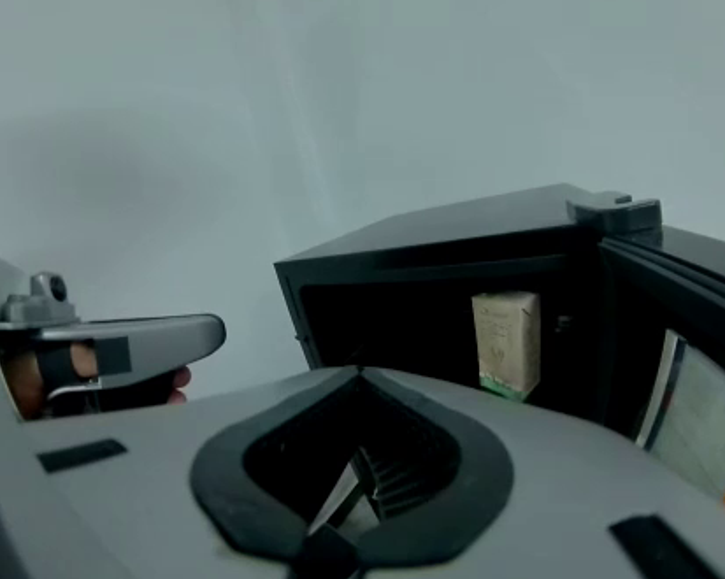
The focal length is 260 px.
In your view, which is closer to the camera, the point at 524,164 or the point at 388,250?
the point at 388,250

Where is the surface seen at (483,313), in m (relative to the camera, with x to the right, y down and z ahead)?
(0.117, 0.025, 0.246)

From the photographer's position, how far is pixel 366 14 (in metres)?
0.405

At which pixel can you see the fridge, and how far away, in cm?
(453,239), 20.8 cm

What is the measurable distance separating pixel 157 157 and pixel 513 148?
0.762 metres

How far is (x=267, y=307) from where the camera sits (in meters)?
0.721

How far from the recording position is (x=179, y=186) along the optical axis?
52.3 centimetres

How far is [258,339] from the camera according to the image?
0.700 meters

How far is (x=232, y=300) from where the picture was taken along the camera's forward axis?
64.2 centimetres

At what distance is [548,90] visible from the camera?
12.68 inches

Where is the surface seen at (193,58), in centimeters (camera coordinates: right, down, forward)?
(-47.3, -60.8, 48.5)

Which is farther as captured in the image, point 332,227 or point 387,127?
point 332,227

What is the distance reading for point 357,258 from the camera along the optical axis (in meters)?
0.266

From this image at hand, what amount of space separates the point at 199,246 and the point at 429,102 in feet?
1.999

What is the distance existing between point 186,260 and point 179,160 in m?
0.243

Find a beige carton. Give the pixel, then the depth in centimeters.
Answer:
(506, 343), 23.3 centimeters

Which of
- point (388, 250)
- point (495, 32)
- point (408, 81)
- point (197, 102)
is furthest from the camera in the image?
point (197, 102)

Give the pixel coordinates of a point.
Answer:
(360, 374)

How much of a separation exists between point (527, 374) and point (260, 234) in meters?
0.684

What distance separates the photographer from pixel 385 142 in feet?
1.729
